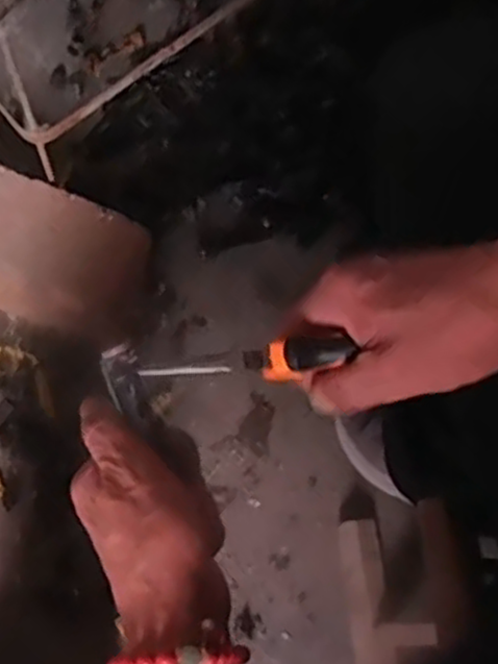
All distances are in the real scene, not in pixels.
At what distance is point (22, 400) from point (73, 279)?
14.5cm

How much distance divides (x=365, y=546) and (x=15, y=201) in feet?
1.58

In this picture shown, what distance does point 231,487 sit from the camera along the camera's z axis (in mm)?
782

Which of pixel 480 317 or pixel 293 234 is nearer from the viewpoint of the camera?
pixel 480 317

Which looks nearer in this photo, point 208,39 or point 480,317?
point 480,317

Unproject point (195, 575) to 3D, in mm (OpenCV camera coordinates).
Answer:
(-22, 101, 315)

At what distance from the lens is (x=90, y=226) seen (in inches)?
30.30

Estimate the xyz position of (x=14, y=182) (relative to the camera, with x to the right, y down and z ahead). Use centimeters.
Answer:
(-24.0, -15.2, 78.4)

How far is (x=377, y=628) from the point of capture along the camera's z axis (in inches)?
28.30

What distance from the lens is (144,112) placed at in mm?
905

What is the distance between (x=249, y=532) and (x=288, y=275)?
271 mm

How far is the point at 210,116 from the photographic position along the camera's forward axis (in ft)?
2.94

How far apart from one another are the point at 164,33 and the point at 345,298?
69.2 centimetres

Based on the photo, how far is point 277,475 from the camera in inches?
31.08

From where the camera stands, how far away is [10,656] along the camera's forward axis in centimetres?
72.3

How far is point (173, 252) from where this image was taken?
85.3cm

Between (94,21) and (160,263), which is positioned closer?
(160,263)

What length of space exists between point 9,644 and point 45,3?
2.424 feet

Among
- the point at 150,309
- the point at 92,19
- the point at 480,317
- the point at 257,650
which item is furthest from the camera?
the point at 92,19

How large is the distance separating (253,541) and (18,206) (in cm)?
40.9

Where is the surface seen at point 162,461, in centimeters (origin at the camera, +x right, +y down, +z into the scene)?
(-4.0, 5.9, 34.9)

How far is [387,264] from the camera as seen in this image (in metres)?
0.35

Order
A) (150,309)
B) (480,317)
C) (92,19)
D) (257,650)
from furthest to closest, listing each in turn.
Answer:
1. (92,19)
2. (150,309)
3. (257,650)
4. (480,317)
